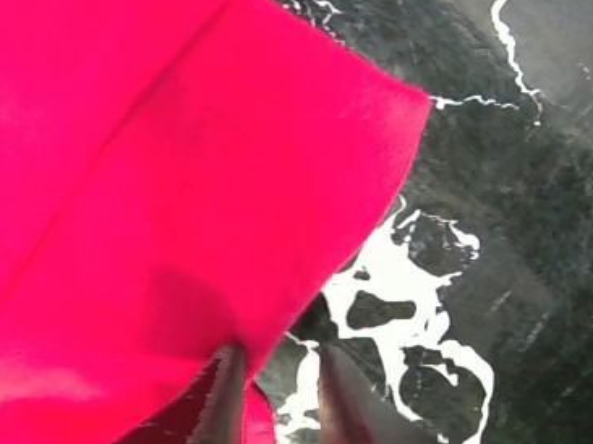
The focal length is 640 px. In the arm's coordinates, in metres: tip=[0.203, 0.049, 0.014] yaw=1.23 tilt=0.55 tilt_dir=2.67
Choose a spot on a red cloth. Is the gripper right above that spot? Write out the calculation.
Red cloth: at (65, 164)
Going straight down, the gripper lands at: (278, 355)
Gap right in the picture ~ -0.044 m
Gap up in the picture ~ 0.048 m
Picture right, in the arm's axes = (cos(yaw), sin(yaw)) = (cos(1.23), sin(1.23)) = (0.334, 0.942)
Picture up, in the arm's axes = (-sin(yaw), cos(yaw)) = (-0.942, 0.334)
Move = gap right * picture right + gap up * picture up = -0.044 * (0.334, 0.942) + 0.048 * (-0.942, 0.334) = (-0.060, -0.025) m
Target = tip + move = (0.203, 0.049) + (-0.060, -0.025) = (0.143, 0.024) m
Distance to move = sqrt((-0.060)**2 + (-0.025)**2) = 0.065 m
Lined up (within 0.02 m)? 0.065 >= 0.02, so no
